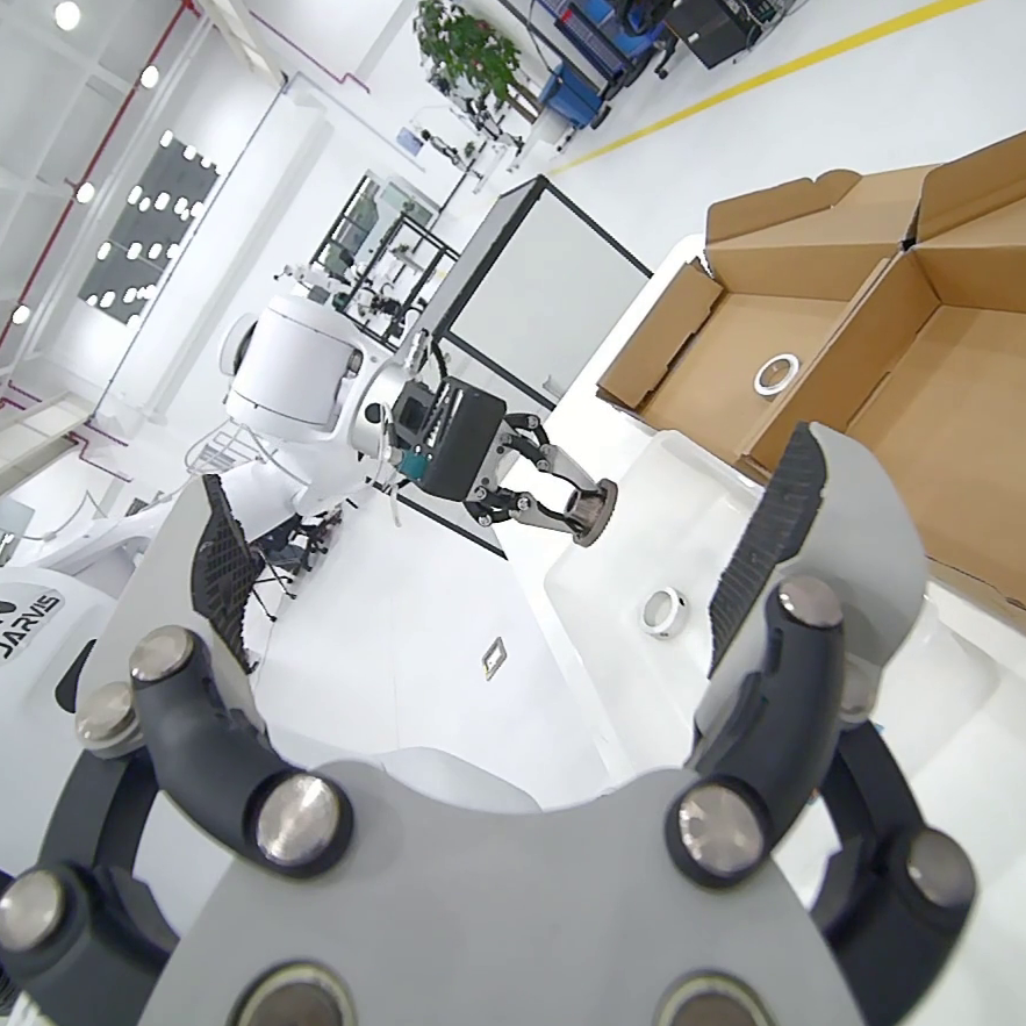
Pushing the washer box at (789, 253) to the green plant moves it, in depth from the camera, farther
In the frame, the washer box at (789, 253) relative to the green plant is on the right.
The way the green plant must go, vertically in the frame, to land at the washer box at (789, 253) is down.
